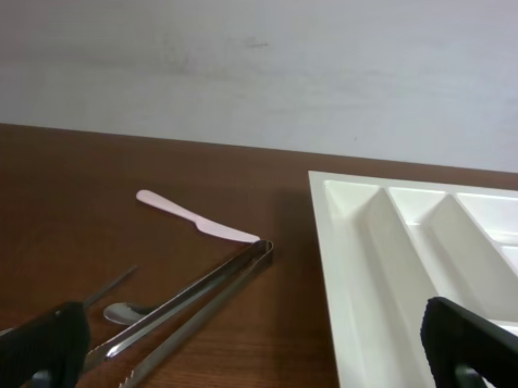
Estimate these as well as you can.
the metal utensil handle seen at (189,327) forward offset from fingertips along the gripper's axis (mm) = 138
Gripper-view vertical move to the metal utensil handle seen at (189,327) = down
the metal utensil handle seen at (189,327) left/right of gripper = left
